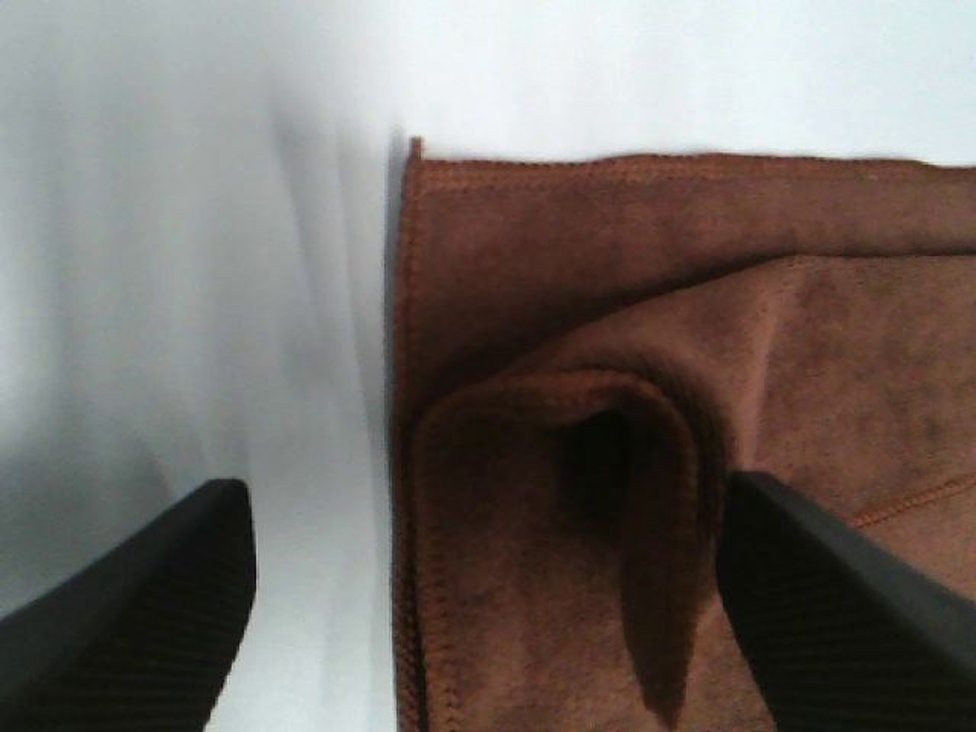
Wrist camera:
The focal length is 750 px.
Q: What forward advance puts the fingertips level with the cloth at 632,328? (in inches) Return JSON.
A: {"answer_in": 1.3}
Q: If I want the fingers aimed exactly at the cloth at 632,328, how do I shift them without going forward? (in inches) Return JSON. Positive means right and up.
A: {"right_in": 1.1, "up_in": 0.9}
